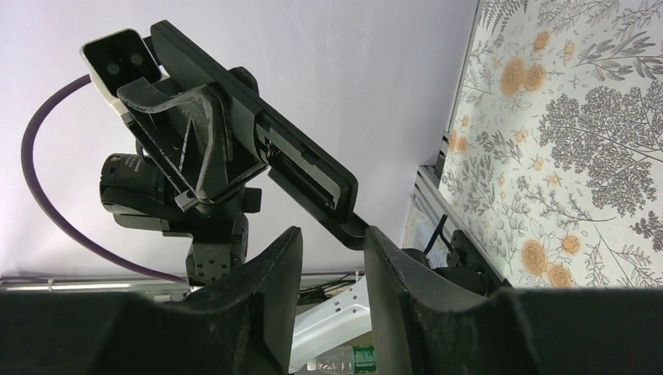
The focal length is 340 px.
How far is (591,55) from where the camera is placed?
12.03 inches

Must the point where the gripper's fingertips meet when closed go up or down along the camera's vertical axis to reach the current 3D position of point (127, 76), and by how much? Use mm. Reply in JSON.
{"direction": "up", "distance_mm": 107}

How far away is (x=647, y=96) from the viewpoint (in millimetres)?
257

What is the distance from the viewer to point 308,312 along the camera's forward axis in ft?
1.600

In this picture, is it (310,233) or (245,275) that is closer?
(245,275)

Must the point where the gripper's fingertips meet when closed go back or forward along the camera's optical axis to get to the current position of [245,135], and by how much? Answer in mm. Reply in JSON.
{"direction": "forward", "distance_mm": 21}

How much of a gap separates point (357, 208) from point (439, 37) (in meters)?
0.379

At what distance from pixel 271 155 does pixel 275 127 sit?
0.020 m

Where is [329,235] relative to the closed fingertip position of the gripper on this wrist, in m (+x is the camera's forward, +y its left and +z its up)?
(0.632, 0.011, -0.084)

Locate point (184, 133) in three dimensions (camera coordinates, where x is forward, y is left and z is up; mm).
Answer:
(217, 97, 38)

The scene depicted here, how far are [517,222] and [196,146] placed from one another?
37.0 centimetres

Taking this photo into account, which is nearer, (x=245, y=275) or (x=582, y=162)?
(x=245, y=275)

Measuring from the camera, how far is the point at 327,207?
154 millimetres

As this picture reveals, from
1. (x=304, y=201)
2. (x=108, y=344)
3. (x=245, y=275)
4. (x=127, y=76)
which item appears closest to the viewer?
(x=108, y=344)

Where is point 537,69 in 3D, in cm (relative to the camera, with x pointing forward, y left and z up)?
(37.4, -22.6, 13.7)

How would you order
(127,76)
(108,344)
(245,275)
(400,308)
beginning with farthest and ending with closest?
(127,76) > (245,275) > (400,308) > (108,344)

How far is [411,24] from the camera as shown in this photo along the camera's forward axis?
57.8 cm

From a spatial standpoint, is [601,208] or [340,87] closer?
[601,208]

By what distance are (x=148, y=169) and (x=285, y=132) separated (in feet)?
0.665

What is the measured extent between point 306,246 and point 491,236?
43.8 cm

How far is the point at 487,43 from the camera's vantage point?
471mm

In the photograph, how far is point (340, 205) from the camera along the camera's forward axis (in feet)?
0.478

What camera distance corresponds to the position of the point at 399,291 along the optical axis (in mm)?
76

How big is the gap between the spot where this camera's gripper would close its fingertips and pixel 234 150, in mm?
89

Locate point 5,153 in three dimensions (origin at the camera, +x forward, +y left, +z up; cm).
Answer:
(61.0, 59.9, 6.9)

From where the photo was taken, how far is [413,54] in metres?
0.604

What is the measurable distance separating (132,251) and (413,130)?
0.669 m
